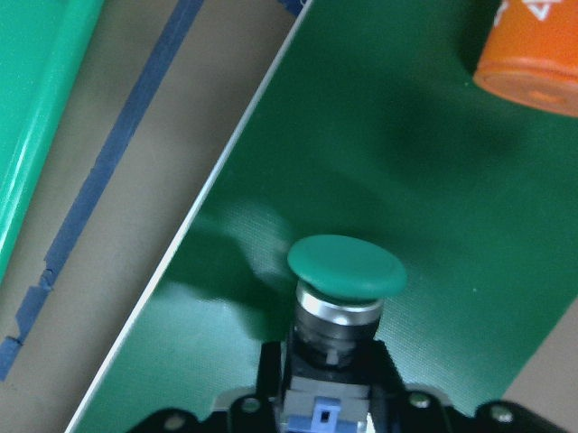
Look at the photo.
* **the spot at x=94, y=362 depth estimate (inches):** 9
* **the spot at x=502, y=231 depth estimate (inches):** 6
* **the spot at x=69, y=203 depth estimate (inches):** 8
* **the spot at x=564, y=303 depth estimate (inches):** 7
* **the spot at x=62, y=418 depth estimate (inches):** 9
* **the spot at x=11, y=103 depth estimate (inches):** 8
